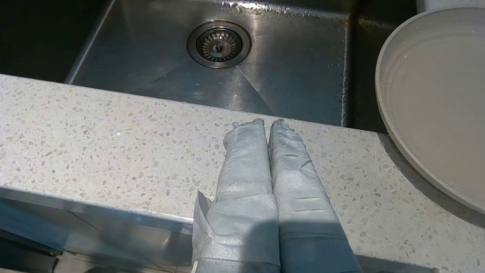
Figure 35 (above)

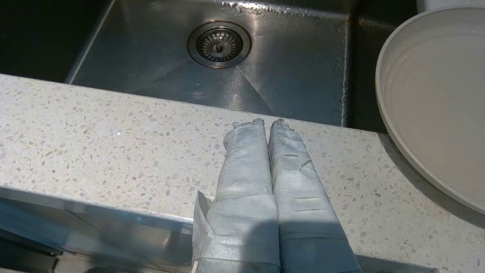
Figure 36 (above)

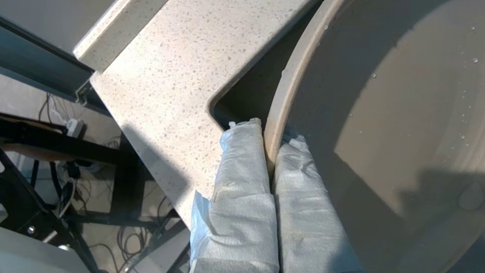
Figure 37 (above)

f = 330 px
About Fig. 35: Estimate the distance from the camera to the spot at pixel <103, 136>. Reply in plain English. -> 25.8 centimetres from the camera.
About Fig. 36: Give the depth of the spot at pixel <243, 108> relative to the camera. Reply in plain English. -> The camera is 52.4 centimetres from the spot at pixel <243, 108>.
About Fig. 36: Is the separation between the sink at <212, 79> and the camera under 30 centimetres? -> no
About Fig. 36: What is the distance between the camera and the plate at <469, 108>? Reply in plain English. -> Approximately 26.2 centimetres.
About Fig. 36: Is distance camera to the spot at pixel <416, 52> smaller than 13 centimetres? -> no
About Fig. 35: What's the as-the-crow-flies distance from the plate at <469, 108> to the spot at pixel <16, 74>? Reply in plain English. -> 54.0 centimetres
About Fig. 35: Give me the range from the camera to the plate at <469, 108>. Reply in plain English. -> That's 26.1 centimetres.
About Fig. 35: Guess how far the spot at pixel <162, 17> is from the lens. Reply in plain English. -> 62.4 centimetres, roughly.
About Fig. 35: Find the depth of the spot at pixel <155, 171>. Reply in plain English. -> It's 24.3 centimetres away.
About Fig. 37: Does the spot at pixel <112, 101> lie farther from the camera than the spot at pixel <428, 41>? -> yes
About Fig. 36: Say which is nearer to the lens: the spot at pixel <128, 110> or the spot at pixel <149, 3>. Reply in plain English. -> Pretty sure it's the spot at pixel <128, 110>.
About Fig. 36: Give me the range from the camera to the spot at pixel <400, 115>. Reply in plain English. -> It's 25.1 centimetres away.
